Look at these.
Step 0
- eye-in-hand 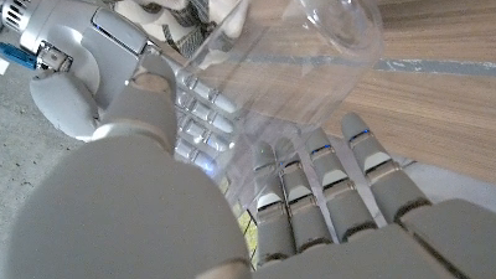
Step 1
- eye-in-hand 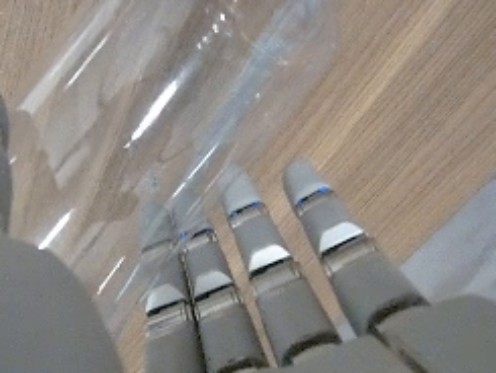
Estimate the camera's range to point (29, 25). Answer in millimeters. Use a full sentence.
In camera coordinates, point (29, 25) has a depth of 267 millimeters.
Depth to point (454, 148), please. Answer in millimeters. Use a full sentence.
The distance between the camera and point (454, 148) comes out to 428 millimeters.
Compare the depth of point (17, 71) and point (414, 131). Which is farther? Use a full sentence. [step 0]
Measured from the camera, the farther of point (17, 71) and point (414, 131) is point (17, 71).
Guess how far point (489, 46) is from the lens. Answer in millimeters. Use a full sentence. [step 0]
Point (489, 46) is at a depth of 196 millimeters.
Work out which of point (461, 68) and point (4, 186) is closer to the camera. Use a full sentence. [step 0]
When point (461, 68) and point (4, 186) are compared by distance to the camera, the closer is point (461, 68).
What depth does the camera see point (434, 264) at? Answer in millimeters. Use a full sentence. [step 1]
Point (434, 264) sits 479 millimeters from the camera.
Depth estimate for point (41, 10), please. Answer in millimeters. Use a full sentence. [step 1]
In camera coordinates, point (41, 10) has a depth of 265 millimeters.
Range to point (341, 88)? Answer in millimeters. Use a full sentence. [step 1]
Point (341, 88) lies at roughly 359 millimeters from the camera.
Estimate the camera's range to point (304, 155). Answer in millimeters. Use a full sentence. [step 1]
The distance between the camera and point (304, 155) comes out to 385 millimeters.
